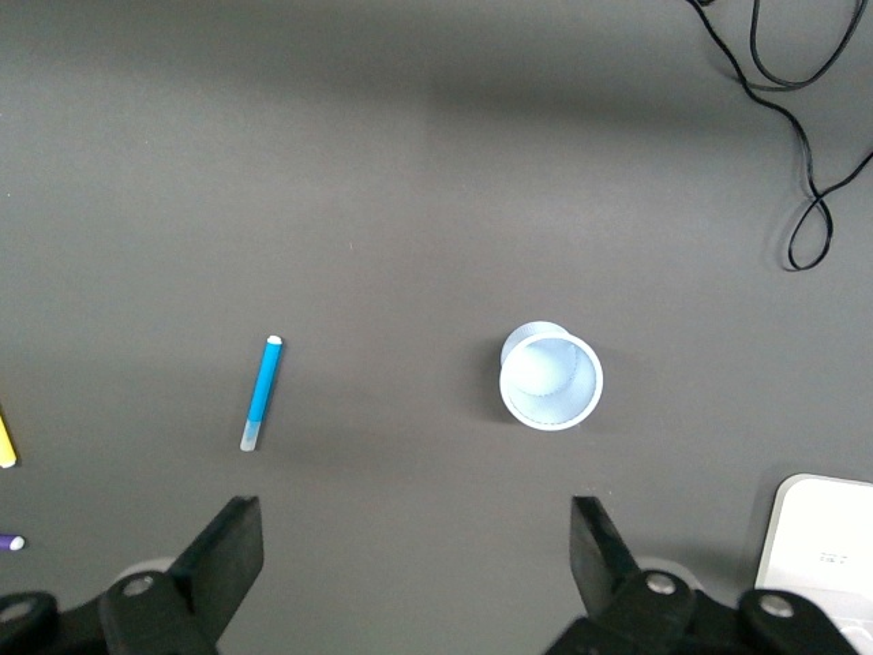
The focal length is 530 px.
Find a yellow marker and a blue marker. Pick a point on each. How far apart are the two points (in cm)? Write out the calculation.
Yellow marker: at (7, 456), depth ~ 60.3 cm
Blue marker: at (274, 341), depth ~ 56.6 cm
Gap in the image plane ~ 34.8 cm
Depth gap = 60.3 - 56.6 = 3.7 cm
Distance = sqrt(gap in the image plane**2 + depth gap**2) = sqrt(34.8**2 + 3.7**2) = 35.0 cm
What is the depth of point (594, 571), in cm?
12.4
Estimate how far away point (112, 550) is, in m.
0.622
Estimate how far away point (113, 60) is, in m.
0.538
